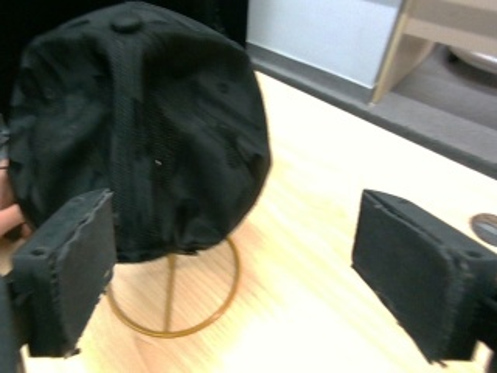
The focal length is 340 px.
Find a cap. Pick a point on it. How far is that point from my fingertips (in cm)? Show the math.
Where the fingertips would meet: at (231, 205), depth ~ 11.2 cm
Cap: at (140, 132), depth ~ 16.9 cm
Forward = object depth - fingertip depth = 16.9 - 11.2 = 5.7 cm
Right of the fingertips ~ -4.1 cm
Down from the fingertips ~ -3.3 cm
Distance = sqrt(forward**2 + right**2 + down**2) = sqrt(5.7**2 + (-4.1)**2 + (-3.3)**2) = 7.8 cm
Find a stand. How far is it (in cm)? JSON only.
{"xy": [168, 333], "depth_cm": 34.9}
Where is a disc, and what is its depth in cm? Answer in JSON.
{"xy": [494, 227], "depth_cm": 40.6}
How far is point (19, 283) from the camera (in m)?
0.066
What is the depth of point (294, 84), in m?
1.700
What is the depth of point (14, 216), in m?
0.382
